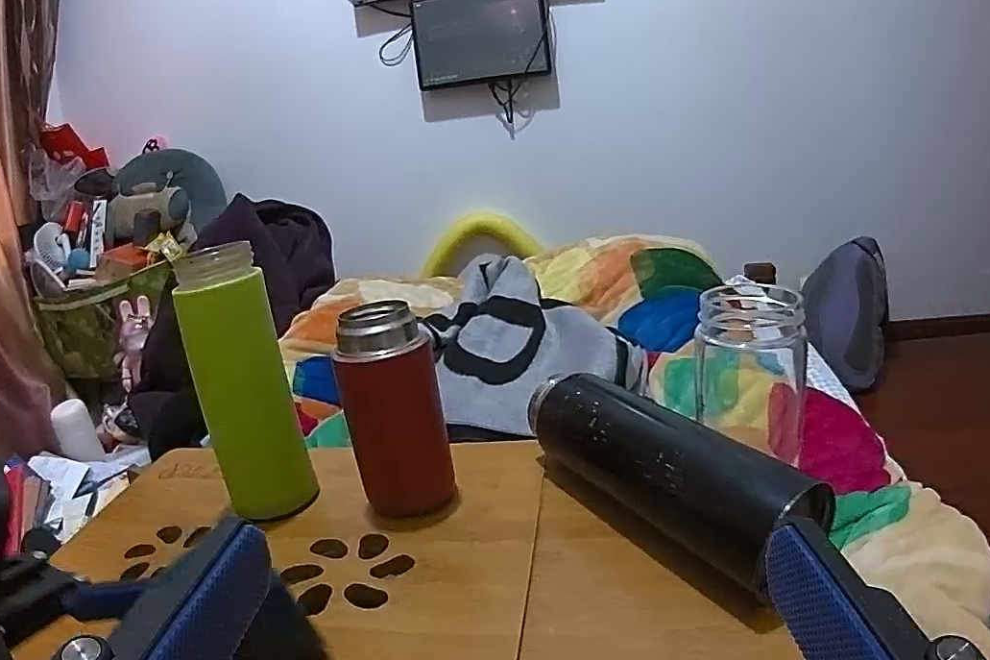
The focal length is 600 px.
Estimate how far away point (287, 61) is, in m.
1.688
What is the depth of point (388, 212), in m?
1.885
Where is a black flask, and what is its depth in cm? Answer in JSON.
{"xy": [671, 492], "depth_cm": 28.3}
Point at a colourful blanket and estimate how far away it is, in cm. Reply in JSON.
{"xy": [623, 300], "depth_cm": 97.3}
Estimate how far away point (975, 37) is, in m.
1.400
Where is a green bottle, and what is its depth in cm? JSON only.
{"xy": [244, 386], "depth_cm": 34.9}
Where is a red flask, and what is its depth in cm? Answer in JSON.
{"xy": [393, 425], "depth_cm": 34.5}
